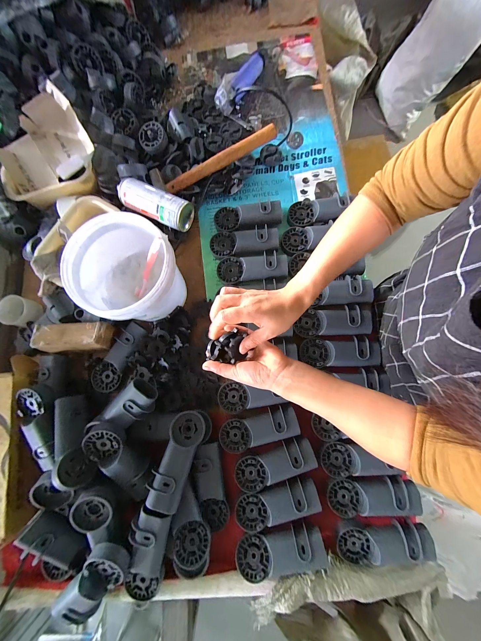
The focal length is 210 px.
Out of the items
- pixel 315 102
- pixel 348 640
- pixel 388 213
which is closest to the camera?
pixel 388 213

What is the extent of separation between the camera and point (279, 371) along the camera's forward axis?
0.972ft

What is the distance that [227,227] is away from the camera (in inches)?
20.62

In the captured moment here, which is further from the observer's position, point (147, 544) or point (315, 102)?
point (315, 102)

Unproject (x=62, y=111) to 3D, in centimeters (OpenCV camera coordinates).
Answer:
(-41.5, -48.7, 50.1)

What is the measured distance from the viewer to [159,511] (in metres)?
0.368

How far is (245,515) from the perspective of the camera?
42.1 centimetres

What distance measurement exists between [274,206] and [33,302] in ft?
2.025

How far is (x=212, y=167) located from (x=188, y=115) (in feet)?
0.684

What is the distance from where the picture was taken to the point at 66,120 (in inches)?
19.91

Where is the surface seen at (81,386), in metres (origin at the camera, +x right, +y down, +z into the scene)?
(-0.341, 0.142, 0.461)

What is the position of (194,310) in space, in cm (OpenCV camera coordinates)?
(-10.7, -2.4, 50.2)

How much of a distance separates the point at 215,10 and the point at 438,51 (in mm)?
1388

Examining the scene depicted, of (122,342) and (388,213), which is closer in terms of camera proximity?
(388,213)

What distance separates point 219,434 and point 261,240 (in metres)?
0.433

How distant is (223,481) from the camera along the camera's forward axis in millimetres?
432

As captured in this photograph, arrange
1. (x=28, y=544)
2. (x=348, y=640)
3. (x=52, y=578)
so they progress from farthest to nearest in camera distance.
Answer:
(x=348, y=640), (x=52, y=578), (x=28, y=544)

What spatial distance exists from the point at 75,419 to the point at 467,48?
238.2 cm

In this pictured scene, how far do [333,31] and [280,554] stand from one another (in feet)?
6.055

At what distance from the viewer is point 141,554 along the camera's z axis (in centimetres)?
36.7

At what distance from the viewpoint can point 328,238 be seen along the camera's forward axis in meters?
0.318

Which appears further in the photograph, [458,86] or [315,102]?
[458,86]

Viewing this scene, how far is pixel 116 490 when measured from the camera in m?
0.402
